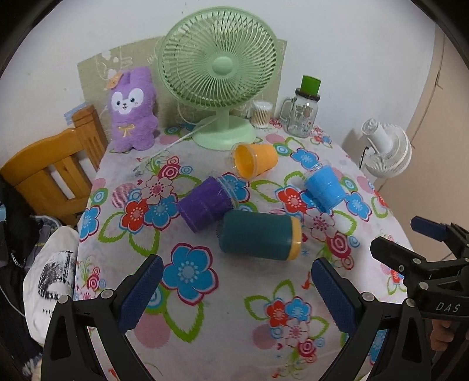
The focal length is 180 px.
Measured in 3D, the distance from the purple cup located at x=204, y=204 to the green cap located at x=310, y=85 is 41.5 cm.
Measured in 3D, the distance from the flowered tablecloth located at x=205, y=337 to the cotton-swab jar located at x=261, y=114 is 53.3 cm.
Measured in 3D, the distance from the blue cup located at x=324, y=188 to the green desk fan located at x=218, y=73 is 27.3 cm.
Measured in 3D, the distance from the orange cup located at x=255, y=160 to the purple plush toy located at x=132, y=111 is 31.6 cm.
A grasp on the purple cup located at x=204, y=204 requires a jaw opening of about 7.3 cm.
